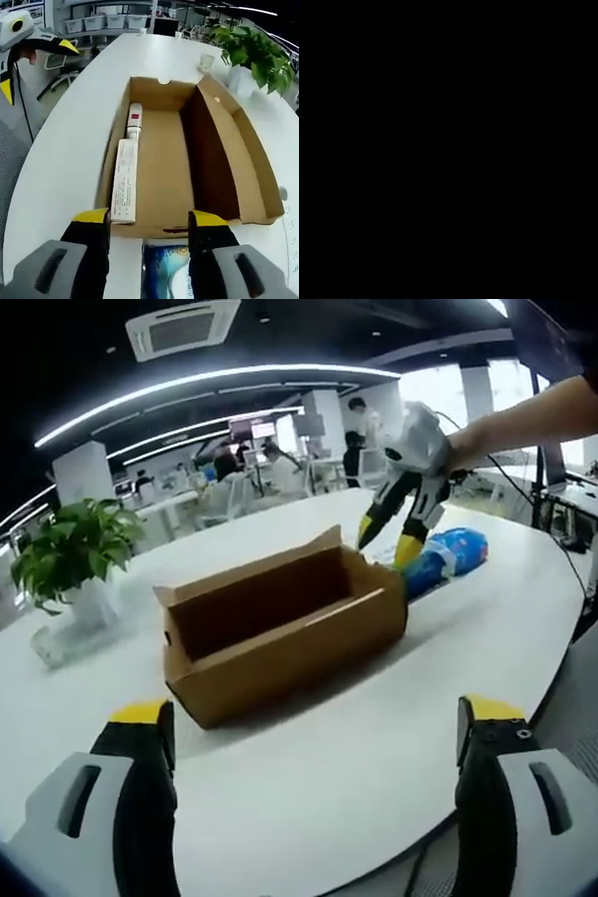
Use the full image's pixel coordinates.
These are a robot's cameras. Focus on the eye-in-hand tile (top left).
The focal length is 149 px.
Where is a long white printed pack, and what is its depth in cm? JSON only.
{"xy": [124, 183], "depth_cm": 16.8}
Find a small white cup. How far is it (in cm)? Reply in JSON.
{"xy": [207, 63], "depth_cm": 59.3}
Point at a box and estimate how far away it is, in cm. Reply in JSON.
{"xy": [165, 172], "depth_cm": 25.6}
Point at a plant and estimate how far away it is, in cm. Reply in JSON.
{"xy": [256, 52], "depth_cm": 34.7}
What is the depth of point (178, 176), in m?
0.26
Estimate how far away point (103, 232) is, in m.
0.07
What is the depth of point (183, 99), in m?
0.34
